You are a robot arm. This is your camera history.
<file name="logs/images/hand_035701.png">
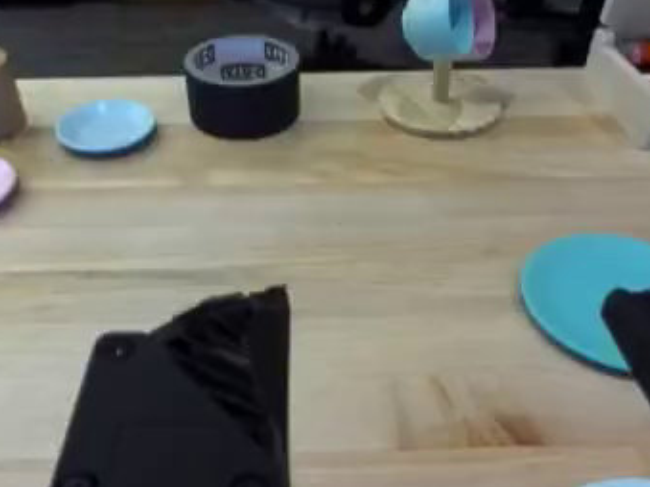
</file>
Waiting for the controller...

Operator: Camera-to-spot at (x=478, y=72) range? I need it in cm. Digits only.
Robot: 65.7
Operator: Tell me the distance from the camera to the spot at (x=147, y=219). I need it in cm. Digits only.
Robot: 47.9
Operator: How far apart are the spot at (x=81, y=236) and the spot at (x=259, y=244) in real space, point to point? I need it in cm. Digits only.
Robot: 12.2
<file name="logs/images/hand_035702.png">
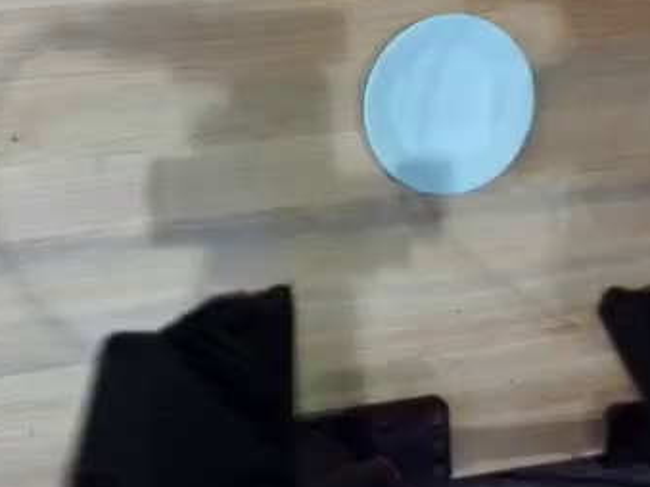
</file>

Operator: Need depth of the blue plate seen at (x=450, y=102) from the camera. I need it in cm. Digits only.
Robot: 46.4
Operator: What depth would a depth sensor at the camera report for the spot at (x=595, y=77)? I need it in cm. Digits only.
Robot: 48.3
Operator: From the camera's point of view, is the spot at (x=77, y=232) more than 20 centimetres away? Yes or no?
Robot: Yes.
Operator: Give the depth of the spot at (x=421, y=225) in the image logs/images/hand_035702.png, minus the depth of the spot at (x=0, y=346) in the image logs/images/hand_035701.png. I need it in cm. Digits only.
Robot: 9.6
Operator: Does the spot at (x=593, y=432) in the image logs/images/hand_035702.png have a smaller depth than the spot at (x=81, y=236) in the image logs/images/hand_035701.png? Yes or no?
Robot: No.
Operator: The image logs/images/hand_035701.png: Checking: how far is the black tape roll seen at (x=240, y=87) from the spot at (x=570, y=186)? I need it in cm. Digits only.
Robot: 25.5
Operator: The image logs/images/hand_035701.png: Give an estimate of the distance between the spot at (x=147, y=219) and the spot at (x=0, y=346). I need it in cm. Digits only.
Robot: 13.2
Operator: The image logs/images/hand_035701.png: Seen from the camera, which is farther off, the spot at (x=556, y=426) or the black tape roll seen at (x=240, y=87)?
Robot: black tape roll seen at (x=240, y=87)
